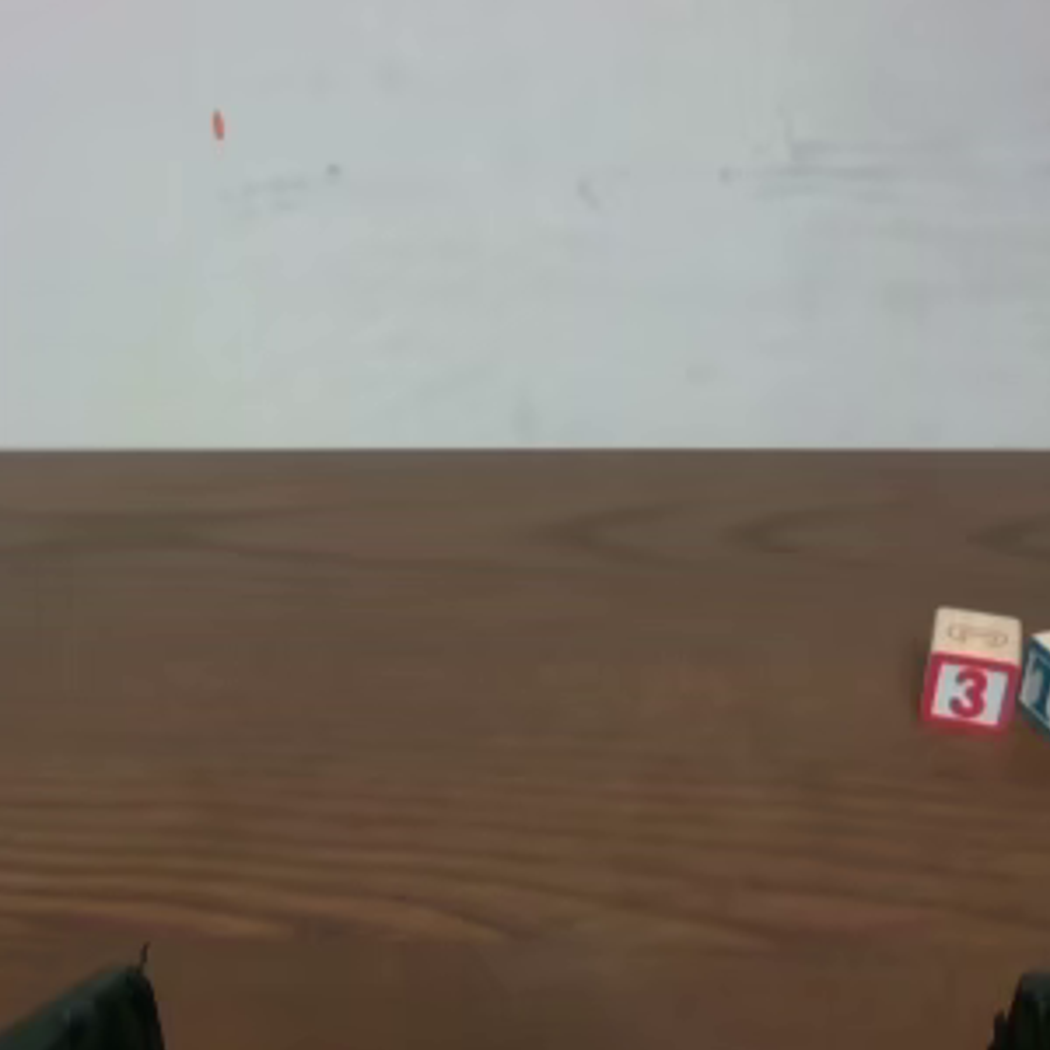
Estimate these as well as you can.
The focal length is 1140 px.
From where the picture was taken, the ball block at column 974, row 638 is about 389 mm away.
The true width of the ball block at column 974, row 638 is 30 mm.
